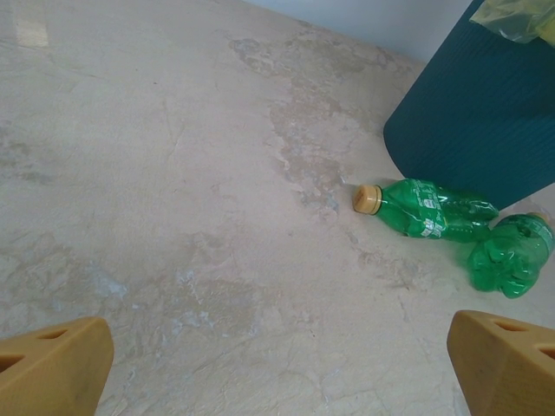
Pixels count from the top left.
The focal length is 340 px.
How far ahead of the fingertips, in the direction they point, is the green bottle at pixel 419,208?
Options: 0.247 metres | 0.080 metres | 0.170 metres | 0.117 metres
=> 0.247 metres
How far is the green bottle at pixel 419,208 displaced sideways from the gripper fingers?
Options: 0.149 metres right | 0.149 metres left
=> 0.149 metres right
With 0.1 metres more along my pointing direction, would I still be short of the yellow cap at pixel 367,198?
Options: Yes | No
=> Yes
what sideways move puts the gripper in line with the yellow cap at pixel 367,198?
Options: 0.093 metres left | 0.093 metres right
=> 0.093 metres right
